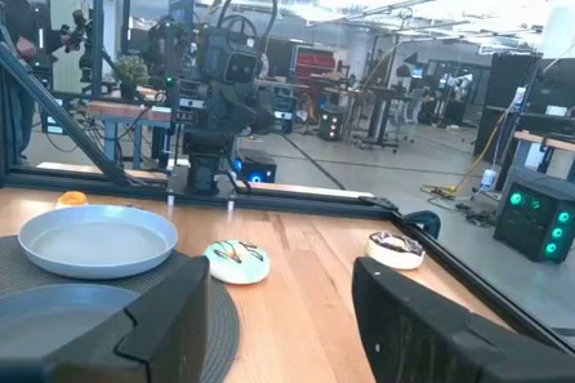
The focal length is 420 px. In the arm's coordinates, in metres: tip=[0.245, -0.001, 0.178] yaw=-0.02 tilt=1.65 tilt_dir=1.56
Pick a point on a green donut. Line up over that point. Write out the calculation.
Green donut: at (237, 259)
Spot straight below the gripper: below the picture
Offset right in the picture ≈ 0.005 m
Offset up in the picture ≈ 0.363 m
Picture right, in the arm's axes = (cos(yaw), sin(yaw)) = (cos(-0.02), sin(-0.02)) = (1.000, -0.020)
Picture up, in the arm's axes = (-sin(yaw), cos(yaw)) = (0.020, 1.000)
Move = offset right × picture right + offset up × picture up = 0.005 × (1.000, -0.020) + 0.363 × (0.020, 1.000) = (0.012, 0.363) m
New position = tip + move = (0.245, -0.001) + (0.012, 0.363) = (0.257, 0.362) m
Length of the move = √(0.012² + 0.363²) = 0.363 m
Lined up to begin with (within 0.02 m)? 0.363 ≥ 0.02, so no
